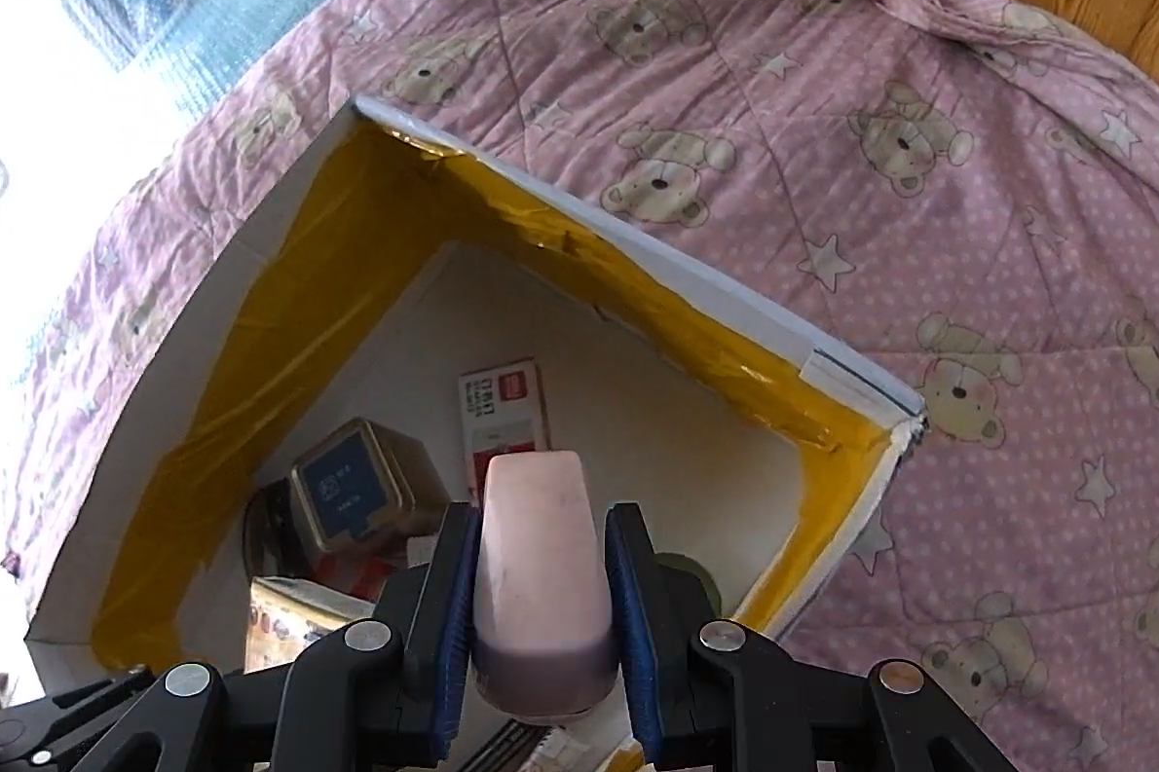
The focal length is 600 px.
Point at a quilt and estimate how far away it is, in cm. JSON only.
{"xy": [1032, 208], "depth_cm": 21.9}
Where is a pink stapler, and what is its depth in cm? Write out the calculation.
Position in the image: (541, 578)
Edge pixels: (476, 588), (608, 588)
Apparent span = 608 - 476 = 132 px
Actual span: about 2.2 cm
Distance from the camera = focal length * actual span / apparent span = 600 * 2.2 / 132 = 10.0 cm
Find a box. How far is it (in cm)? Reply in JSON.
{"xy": [857, 374], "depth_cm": 13.2}
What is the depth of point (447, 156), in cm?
19.6
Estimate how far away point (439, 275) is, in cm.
30.9
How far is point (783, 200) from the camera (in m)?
0.268
